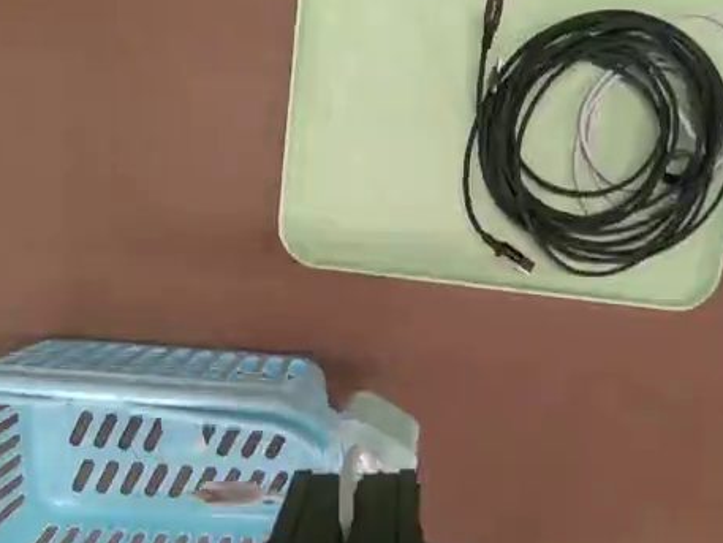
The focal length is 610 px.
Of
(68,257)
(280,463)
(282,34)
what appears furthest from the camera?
(280,463)

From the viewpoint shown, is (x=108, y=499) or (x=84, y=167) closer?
(x=84, y=167)

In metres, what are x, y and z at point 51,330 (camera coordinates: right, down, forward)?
(-0.264, 0.050, 0.530)

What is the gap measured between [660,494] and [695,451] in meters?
0.05

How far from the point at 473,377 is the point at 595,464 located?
5.81 inches

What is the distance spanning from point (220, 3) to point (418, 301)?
27.9 cm

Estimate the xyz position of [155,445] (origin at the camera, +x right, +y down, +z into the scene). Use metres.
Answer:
(-0.185, 0.157, 0.551)

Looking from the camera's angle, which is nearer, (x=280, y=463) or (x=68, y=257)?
(x=68, y=257)

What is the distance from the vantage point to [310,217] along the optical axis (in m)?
0.51

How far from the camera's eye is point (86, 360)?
0.46 m

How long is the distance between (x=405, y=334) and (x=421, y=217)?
102 mm

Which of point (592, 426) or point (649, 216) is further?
point (592, 426)

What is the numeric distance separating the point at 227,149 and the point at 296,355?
180 millimetres

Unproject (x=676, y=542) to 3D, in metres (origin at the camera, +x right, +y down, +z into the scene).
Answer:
(0.308, 0.265, 0.565)

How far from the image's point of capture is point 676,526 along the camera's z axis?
22.12 inches

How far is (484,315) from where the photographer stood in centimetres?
52.5

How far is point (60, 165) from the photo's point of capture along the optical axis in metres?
0.51

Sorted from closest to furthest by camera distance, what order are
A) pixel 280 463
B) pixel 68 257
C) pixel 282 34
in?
pixel 282 34
pixel 68 257
pixel 280 463

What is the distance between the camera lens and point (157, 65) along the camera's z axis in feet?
1.61

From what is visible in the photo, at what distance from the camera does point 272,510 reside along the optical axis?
562mm

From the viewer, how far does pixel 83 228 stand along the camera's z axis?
0.51m

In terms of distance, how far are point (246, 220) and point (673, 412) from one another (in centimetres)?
41.8

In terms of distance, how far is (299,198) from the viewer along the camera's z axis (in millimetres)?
508
